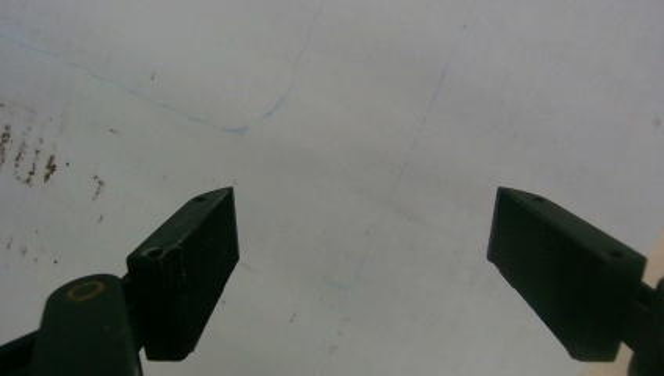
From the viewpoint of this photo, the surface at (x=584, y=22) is 15.9 centimetres away.
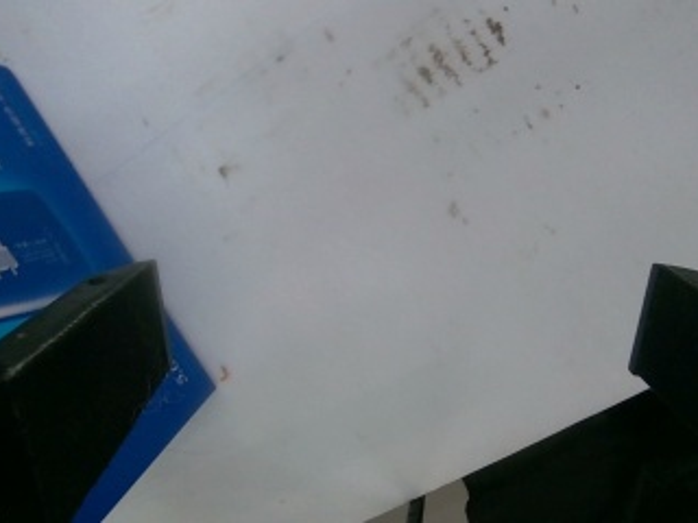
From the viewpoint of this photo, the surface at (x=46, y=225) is 25.6 centimetres away.
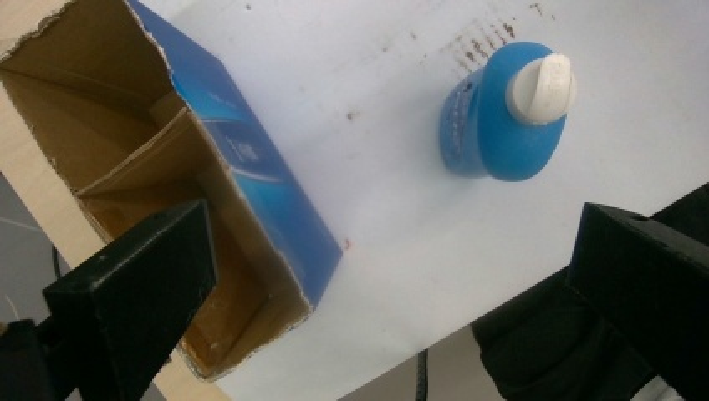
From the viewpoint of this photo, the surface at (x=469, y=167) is 28.2 centimetres away.
